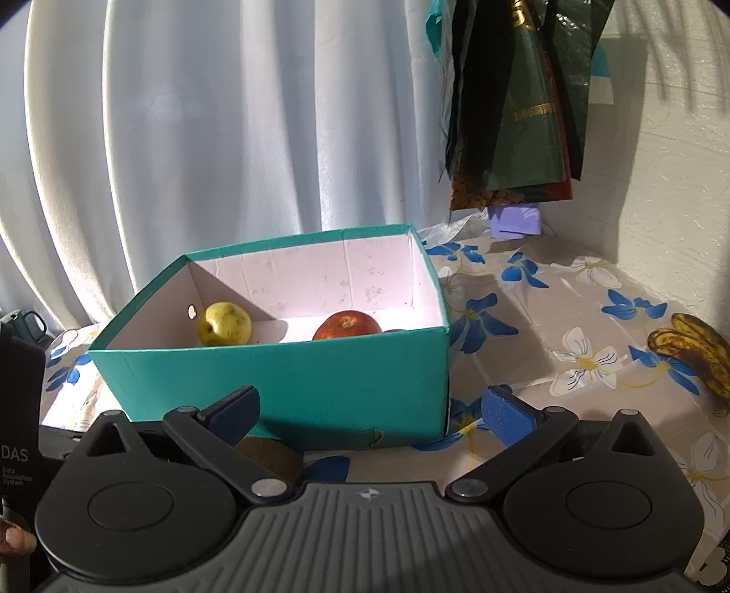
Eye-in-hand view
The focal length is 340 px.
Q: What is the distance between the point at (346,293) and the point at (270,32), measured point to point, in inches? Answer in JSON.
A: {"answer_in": 16.2}
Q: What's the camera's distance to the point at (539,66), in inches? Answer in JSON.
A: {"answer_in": 10.0}
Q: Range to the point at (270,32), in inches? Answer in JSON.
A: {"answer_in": 14.4}
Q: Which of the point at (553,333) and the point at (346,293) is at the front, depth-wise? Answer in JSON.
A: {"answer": "point at (553,333)"}
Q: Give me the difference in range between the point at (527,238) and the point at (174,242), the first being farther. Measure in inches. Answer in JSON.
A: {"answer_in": 3.3}
